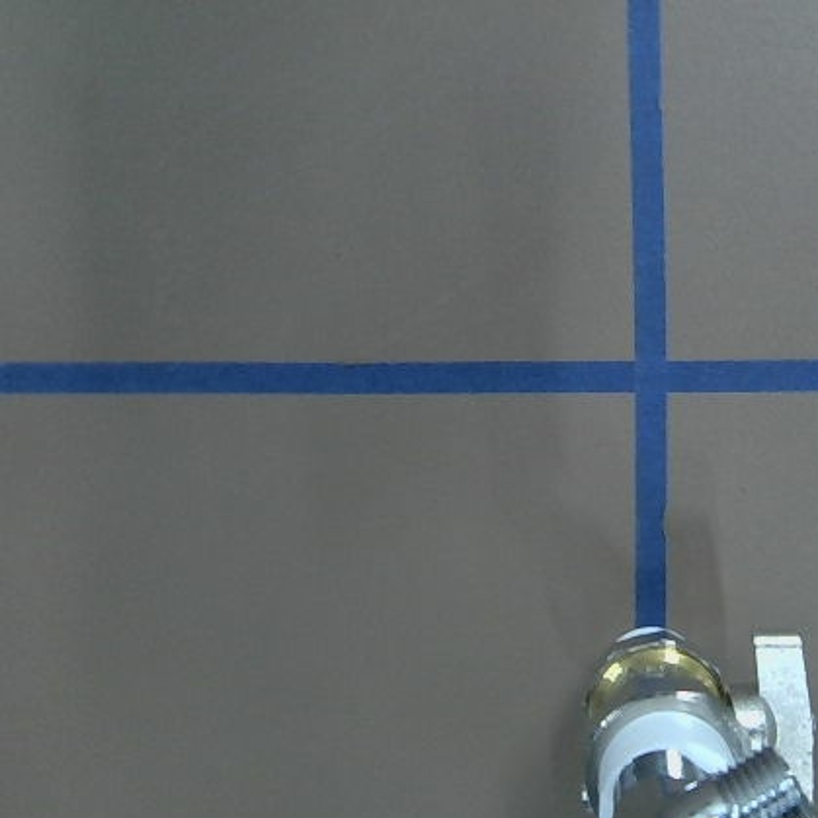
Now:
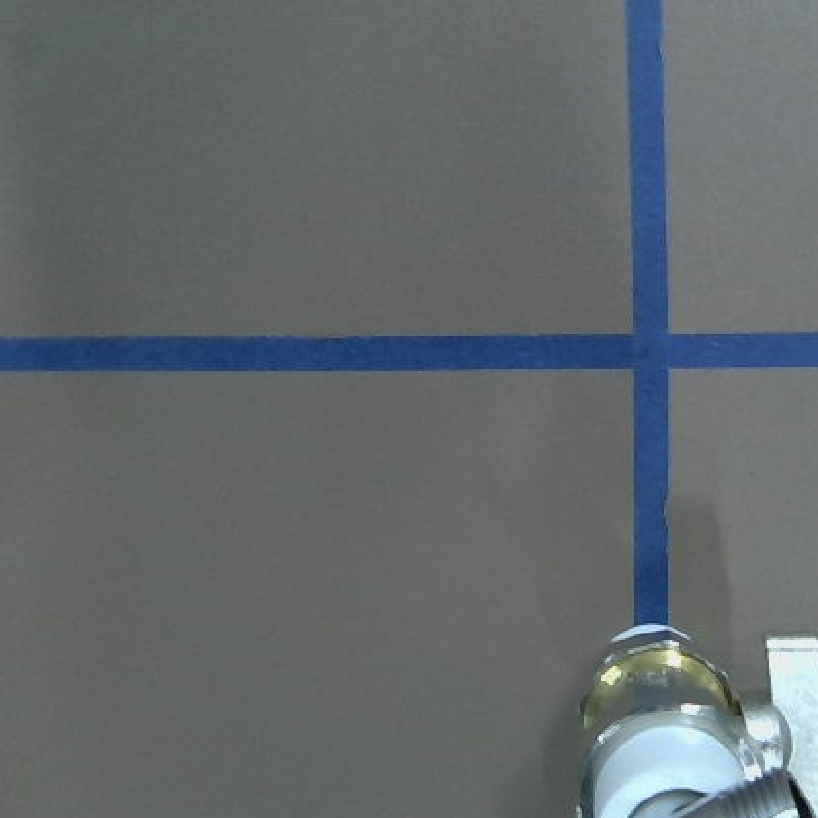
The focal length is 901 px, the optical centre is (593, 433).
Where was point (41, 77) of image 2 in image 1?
[100, 127]
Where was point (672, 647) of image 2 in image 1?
[669, 645]
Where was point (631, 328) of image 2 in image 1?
[633, 356]
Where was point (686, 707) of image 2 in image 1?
[681, 694]
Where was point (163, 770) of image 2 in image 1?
[200, 760]
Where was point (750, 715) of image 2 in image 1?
[739, 705]
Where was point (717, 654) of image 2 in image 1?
[710, 654]
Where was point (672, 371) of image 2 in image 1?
[671, 395]
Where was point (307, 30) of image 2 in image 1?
[341, 86]
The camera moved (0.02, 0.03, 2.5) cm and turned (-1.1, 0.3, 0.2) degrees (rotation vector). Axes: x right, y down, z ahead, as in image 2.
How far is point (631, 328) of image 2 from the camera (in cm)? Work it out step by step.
Match in image 1: (633, 356)
Lens distortion: small
With the camera's turn undone = (633, 356) rotated by (1.1, -0.3, -0.2) degrees = (628, 338)
Shift in y = 338 - 328 = 10 px
Pixels from centre = 338 - 433 = -95 px
Depth = (focal length * move down - pixels from centre * move ahead) / shift = (901 * 0.03 - (-95) * 2.5) / 10 = (27.03 - (-237.5)) / 10 = 264.53 / 10 = 26.5 cm
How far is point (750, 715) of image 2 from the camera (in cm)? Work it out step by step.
Match in image 1: (739, 705)
Lens distortion: small
With the camera's turn undone = (739, 705) rotated by (1.1, -0.3, -0.2) degrees = (734, 686)
Shift in y = 686 - 715 = -29 px
Pixels from centre = 686 - 433 = 253 px
Depth = (focal length * move down - pixels from centre * move ahead) / shift = (901 * 0.03 - 253 * 2.5) / (-29) = (27.03 - 632.5) / (-29) = -605.47 / (-29) = 20.9 cm
